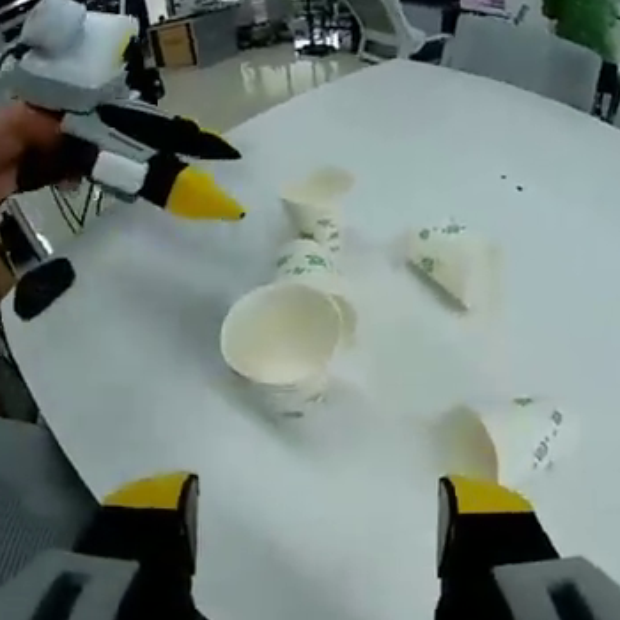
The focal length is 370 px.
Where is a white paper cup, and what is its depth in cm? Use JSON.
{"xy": [284, 332], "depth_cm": 22.6}
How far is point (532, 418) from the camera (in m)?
0.199
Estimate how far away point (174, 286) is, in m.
0.381
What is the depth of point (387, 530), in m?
0.215
